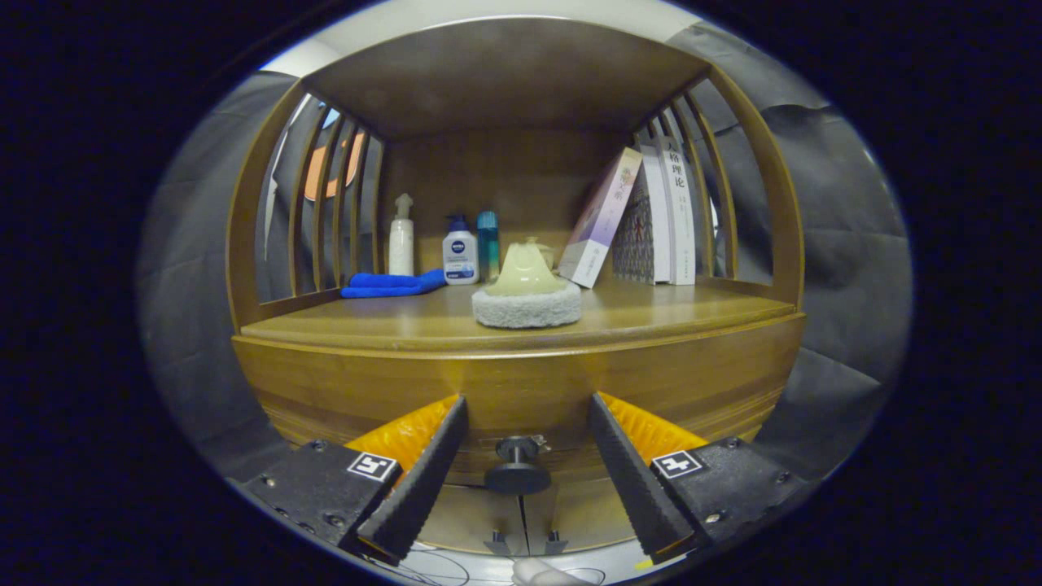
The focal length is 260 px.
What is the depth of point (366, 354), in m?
0.129
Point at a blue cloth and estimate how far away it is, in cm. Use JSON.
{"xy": [370, 286], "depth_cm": 32.6}
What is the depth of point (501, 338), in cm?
14.2
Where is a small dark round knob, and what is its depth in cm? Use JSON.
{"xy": [515, 477], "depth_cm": 9.9}
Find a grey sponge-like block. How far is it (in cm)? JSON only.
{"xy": [540, 310], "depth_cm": 15.6}
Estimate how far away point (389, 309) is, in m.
0.227
